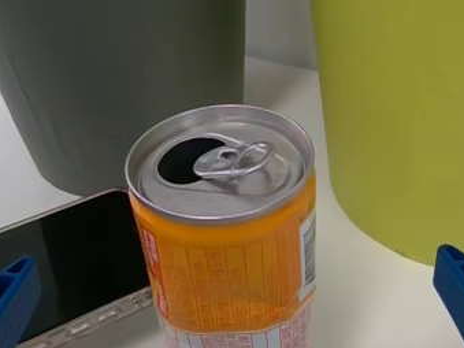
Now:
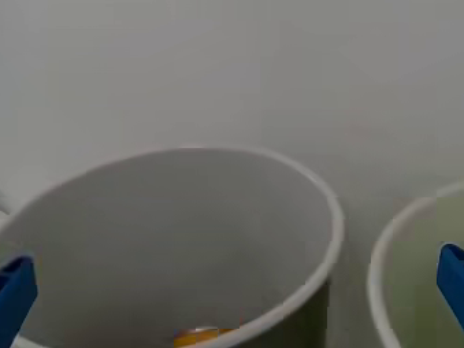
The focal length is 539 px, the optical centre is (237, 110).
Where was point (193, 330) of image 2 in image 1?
hidden
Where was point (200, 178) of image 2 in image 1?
out of view
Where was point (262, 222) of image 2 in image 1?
out of view
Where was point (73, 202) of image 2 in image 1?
out of view
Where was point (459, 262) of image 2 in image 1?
on the gripper
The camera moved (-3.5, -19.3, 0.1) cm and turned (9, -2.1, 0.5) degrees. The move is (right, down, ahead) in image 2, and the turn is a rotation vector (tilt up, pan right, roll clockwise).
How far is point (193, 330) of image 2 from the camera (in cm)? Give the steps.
Same point in image 1: hidden, so can't triangulate
Estimated depth ≈ 43.4 cm
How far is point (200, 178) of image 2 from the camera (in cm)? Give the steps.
Same point in image 1: out of view, so can't triangulate
Estimated depth ≈ 40.4 cm
